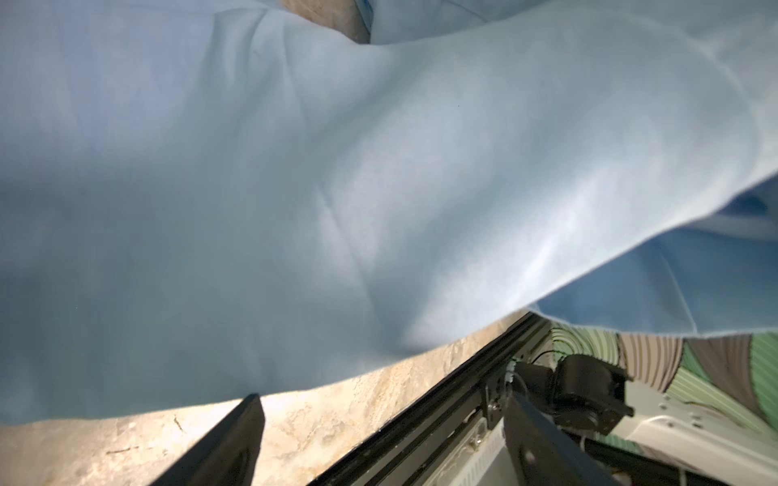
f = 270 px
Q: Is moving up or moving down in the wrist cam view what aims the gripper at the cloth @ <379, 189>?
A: up
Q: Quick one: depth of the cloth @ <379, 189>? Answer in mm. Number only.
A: 95
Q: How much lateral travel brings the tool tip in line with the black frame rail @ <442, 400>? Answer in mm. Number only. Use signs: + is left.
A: -75
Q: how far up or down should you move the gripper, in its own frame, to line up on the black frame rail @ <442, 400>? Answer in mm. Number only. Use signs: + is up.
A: -217
